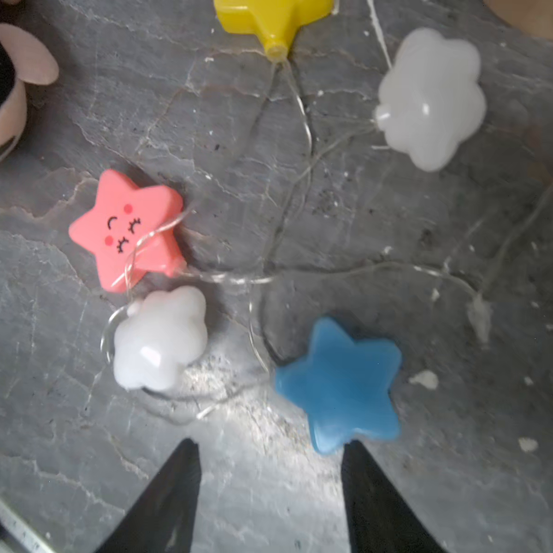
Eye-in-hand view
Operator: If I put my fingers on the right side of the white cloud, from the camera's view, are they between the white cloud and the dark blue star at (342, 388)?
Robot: yes
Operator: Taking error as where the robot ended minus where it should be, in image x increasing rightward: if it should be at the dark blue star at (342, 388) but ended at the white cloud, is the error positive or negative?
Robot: negative
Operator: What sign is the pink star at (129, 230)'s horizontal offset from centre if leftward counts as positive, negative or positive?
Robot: positive
